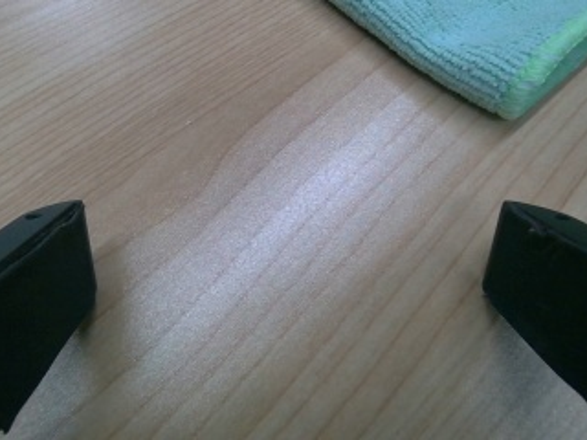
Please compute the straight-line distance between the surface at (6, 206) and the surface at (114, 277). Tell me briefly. The surface at (114, 277) lies at a distance from the surface at (6, 206) of about 0.04 metres.
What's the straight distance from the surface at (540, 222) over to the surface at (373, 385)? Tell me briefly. As the crow flies, the surface at (540, 222) to the surface at (373, 385) is 0.05 metres.
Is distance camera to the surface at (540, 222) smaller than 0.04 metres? nope
